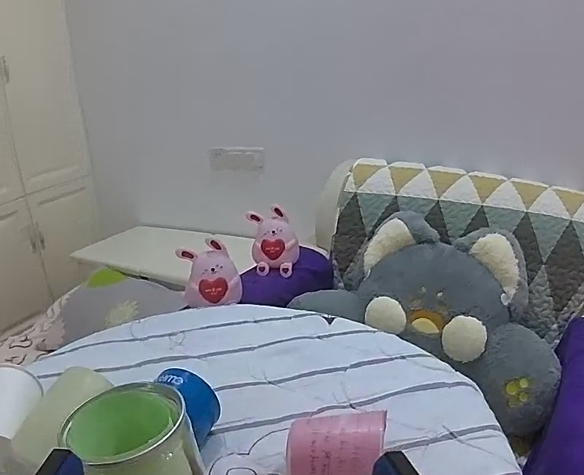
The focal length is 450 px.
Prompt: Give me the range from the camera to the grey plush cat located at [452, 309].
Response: 86.4 centimeters

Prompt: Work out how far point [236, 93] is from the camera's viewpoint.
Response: 148.2 centimeters

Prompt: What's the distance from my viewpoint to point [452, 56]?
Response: 106.4 centimeters

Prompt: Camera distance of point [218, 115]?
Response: 155.7 centimeters

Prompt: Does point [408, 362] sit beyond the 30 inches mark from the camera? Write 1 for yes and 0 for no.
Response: 0

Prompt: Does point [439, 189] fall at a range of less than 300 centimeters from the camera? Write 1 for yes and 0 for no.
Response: 1

